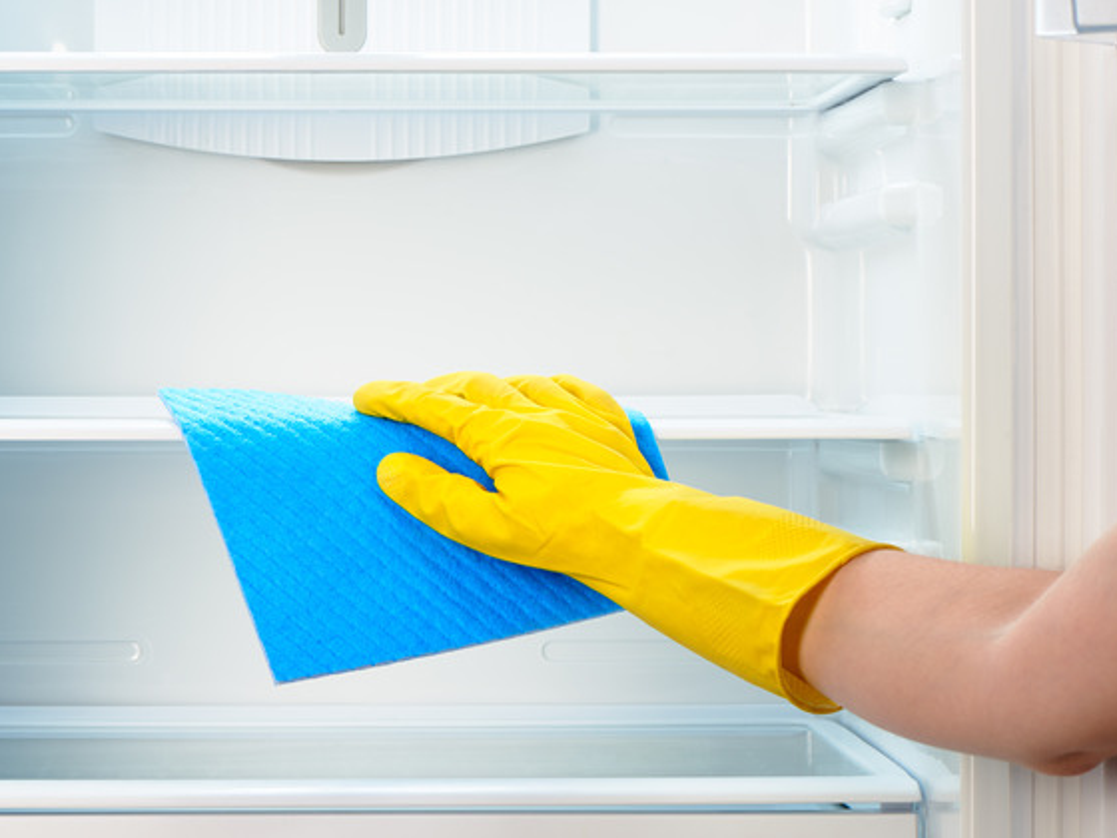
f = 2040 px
distance camera the microfiber cloth at pixel (x=356, y=537)
Give it in inches.
~32.4 inches.
what is distance of the yellow rubber glove at pixel (x=611, y=517) to the camera
Give it in inches.
~30.7 inches.
